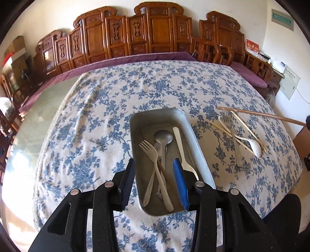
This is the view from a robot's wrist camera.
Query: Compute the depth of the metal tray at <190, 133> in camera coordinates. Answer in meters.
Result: The camera sees the metal tray at <190, 133> at a depth of 0.239 meters.
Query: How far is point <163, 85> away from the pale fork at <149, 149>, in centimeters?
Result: The direct distance between point <163, 85> and the pale fork at <149, 149> works out to 27.8 centimeters.
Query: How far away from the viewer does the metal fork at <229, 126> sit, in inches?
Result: From where the picture was taken, the metal fork at <229, 126> is about 11.8 inches away.
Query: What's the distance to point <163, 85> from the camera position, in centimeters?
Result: From the lens, point <163, 85> is about 42.5 centimeters away.
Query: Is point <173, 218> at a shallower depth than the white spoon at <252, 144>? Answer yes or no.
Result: Yes.
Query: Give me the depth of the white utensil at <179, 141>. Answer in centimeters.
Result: Along the camera's viewing axis, the white utensil at <179, 141> is 26.5 centimeters out.
